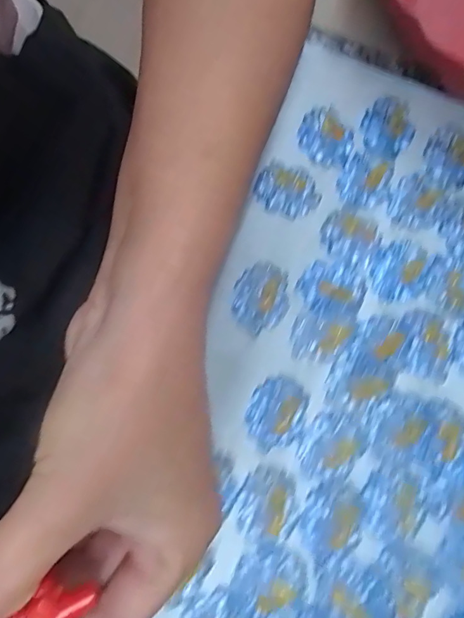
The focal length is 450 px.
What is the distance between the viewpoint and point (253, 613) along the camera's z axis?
0.758 ft

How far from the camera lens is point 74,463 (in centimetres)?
12.6

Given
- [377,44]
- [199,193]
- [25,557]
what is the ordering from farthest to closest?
[377,44] → [199,193] → [25,557]

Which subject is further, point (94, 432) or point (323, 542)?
point (323, 542)

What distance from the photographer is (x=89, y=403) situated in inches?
4.89

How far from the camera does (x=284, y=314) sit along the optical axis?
10.02 inches

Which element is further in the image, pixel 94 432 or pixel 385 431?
pixel 385 431

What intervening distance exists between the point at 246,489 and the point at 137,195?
16.7cm

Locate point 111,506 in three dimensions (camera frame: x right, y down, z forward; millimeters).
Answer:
(-33, 53, 130)

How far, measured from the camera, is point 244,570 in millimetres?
237

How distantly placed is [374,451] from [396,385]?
3.6 centimetres

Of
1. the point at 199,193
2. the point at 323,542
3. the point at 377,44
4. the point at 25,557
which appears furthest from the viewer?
the point at 377,44

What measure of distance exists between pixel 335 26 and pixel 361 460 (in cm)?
26.9

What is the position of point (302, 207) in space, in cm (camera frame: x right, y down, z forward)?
(4.3, -6.4, 26.4)

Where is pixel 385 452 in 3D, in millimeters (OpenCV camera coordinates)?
(81, 73, 244)

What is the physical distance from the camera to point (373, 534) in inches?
9.48

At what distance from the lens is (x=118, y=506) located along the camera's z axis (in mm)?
131

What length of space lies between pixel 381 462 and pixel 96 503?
16.5 centimetres

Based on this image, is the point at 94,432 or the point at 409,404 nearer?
the point at 94,432

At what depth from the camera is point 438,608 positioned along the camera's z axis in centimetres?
23.2

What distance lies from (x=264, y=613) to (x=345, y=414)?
0.332 ft

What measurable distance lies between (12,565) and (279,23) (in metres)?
0.22

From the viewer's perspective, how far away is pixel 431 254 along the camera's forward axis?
0.834 feet
